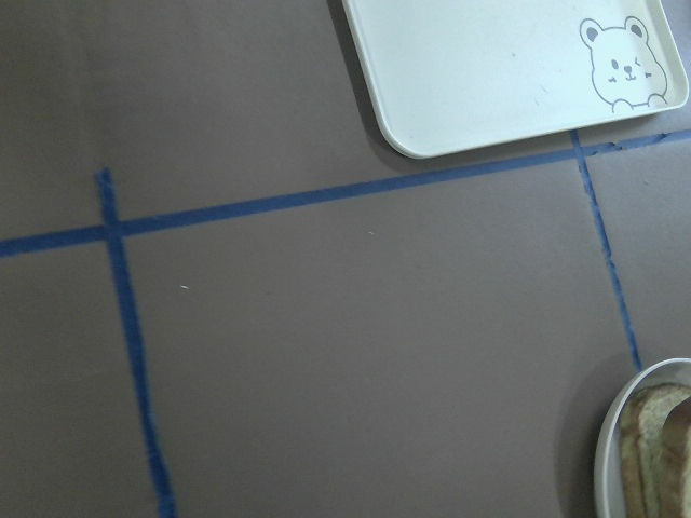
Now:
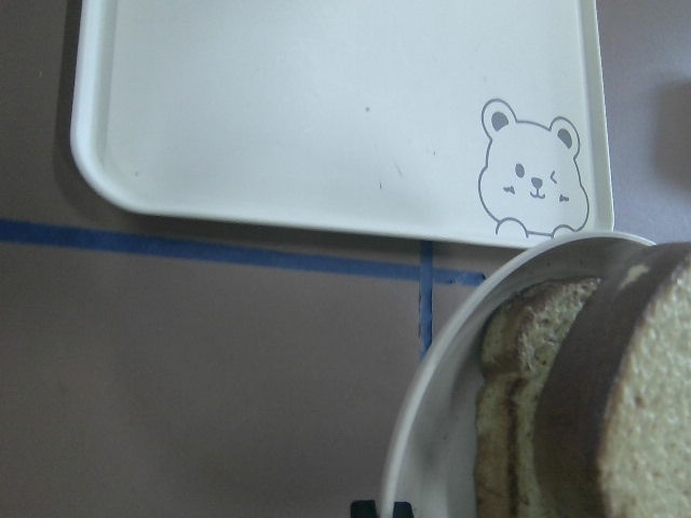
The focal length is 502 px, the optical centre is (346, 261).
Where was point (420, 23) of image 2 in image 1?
out of view
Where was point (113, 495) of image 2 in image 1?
[482, 343]
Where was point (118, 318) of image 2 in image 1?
[448, 246]
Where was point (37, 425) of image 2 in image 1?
[436, 314]
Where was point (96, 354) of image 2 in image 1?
[446, 269]
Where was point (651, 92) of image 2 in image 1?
out of view
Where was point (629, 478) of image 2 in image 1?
out of view
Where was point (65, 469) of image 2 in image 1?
[456, 334]
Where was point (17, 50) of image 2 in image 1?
[346, 109]
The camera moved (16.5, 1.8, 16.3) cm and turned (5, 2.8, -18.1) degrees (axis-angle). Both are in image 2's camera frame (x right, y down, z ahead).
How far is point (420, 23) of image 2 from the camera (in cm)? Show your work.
In image 1: out of view, so can't triangulate
Depth by eye: about 33.1 cm
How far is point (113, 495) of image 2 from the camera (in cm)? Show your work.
In image 1: (482, 343)
Lens distortion: small
With the camera's turn undone = (482, 343) rotated by (-5, -2.8, 18.1) degrees = (420, 422)
Parallax in x = 420 - 113 = 307 px
Pixels from centre = 420 - 346 = 74 px
Depth = (focal length * move right - pixels from centre * move ahead) / parallax = (502 * 16.5 - 74 * 16.3) / 307 = (8283 - 1206.2) / 307 = 7076.8 / 307 = 23.1 cm
